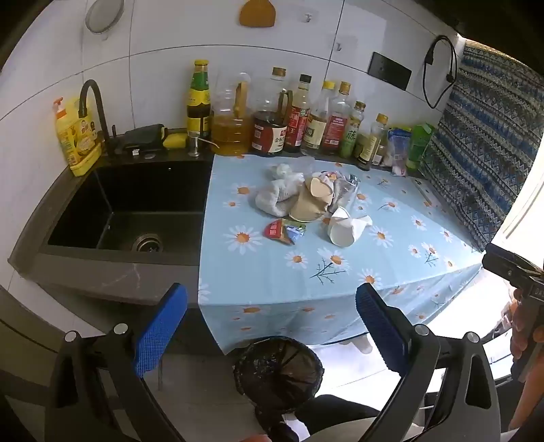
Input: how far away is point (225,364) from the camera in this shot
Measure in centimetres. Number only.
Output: 88.5
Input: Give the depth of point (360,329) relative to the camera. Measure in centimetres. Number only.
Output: 60.7
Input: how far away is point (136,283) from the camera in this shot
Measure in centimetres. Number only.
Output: 27.8
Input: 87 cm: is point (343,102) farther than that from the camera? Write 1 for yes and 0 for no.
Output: 0
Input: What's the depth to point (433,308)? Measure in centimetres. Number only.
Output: 61.0
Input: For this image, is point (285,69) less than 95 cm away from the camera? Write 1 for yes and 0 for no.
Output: 1
